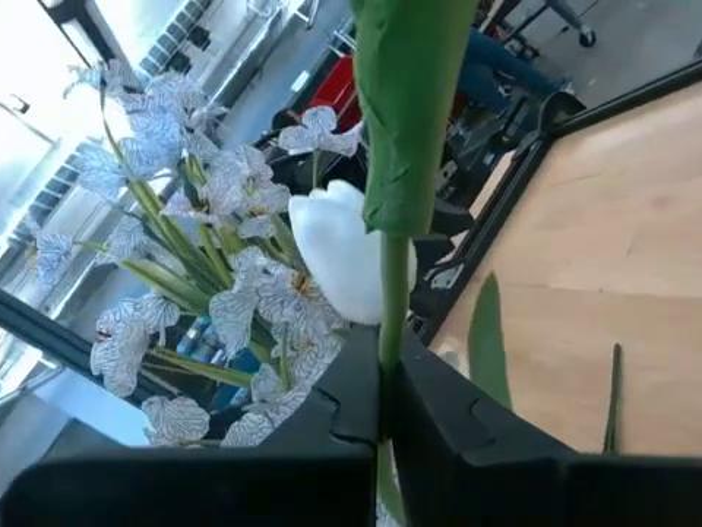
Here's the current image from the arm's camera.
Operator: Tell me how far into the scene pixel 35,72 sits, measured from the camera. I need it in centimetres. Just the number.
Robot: 334.5
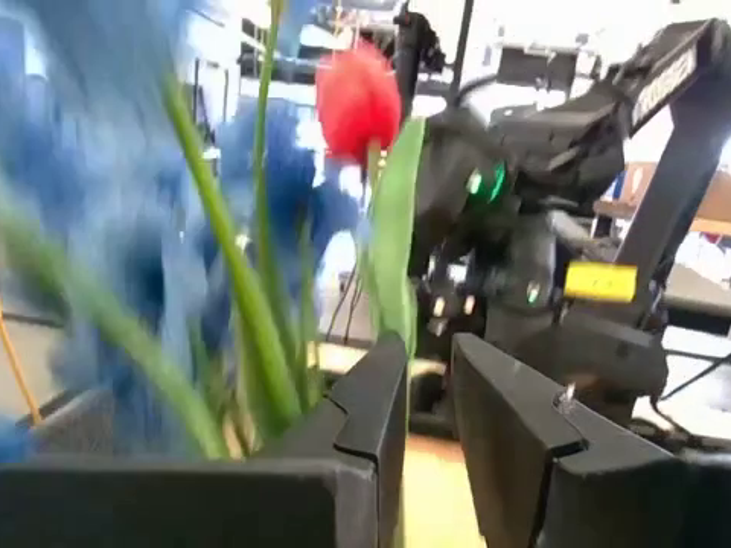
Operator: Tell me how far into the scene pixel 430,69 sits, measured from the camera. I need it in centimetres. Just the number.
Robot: 97.2
